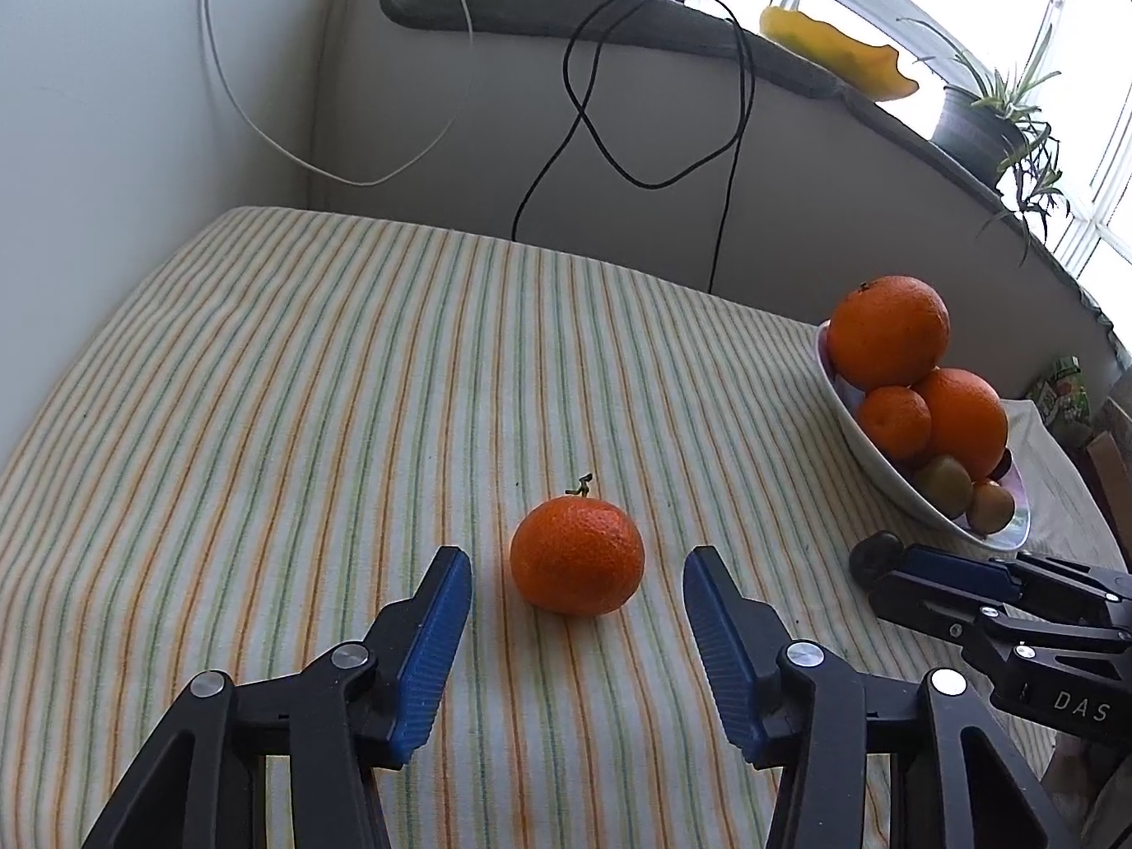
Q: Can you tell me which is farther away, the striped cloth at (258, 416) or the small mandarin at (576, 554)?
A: striped cloth
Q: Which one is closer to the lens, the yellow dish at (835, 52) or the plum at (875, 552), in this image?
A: plum
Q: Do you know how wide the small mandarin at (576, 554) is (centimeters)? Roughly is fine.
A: 4
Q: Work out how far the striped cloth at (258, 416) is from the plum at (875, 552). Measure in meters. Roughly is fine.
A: 0.24
